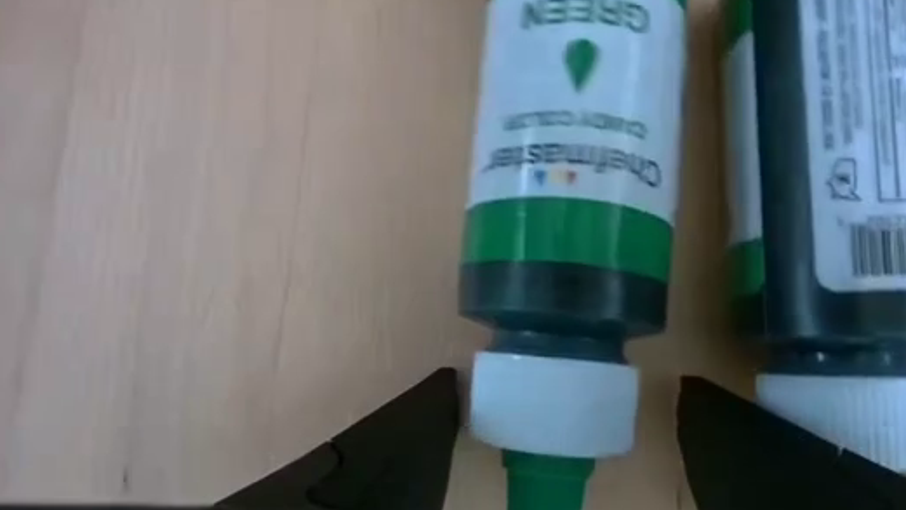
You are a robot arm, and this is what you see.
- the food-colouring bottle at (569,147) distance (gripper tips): 0.050 m.
